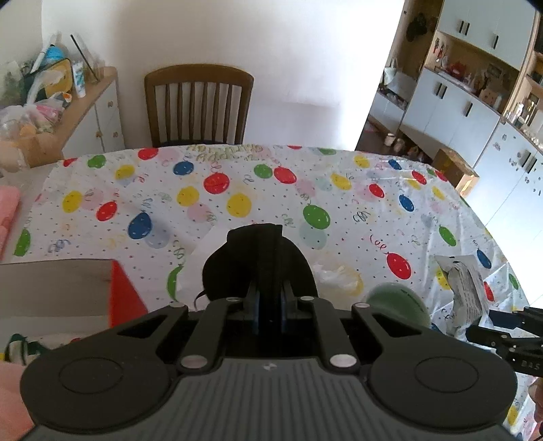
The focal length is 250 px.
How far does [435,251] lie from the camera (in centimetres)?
39.5

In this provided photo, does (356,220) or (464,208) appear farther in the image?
(464,208)

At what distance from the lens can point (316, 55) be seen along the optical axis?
3.117ft

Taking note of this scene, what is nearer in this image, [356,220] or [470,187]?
[356,220]

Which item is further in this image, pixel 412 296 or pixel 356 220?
pixel 356 220

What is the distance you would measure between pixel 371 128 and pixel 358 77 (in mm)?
1666

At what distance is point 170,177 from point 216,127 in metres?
0.73

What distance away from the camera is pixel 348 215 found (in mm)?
416

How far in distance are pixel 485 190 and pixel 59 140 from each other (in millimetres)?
2500

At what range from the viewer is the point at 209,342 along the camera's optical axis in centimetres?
6.7

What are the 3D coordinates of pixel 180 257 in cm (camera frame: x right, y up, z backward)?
(-11.4, -3.9, -31.1)

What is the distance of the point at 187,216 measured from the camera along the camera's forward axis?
0.36 meters

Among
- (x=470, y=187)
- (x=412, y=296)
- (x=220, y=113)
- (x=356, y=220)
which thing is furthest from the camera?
(x=470, y=187)

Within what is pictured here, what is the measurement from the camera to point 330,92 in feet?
3.66

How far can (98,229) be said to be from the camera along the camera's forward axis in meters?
0.31

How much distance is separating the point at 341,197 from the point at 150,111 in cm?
89.4

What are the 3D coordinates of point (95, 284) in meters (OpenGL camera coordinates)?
(-0.161, -0.053, -0.191)

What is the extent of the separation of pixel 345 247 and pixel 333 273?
56 millimetres

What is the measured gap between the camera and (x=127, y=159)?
422 millimetres

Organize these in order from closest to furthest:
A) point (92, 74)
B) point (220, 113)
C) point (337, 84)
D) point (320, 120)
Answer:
point (92, 74) < point (220, 113) < point (337, 84) < point (320, 120)

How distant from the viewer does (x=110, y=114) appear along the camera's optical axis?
2.468 feet

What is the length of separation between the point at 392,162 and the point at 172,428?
26.17 inches

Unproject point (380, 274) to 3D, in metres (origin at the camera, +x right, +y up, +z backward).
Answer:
(0.162, -0.071, -0.343)
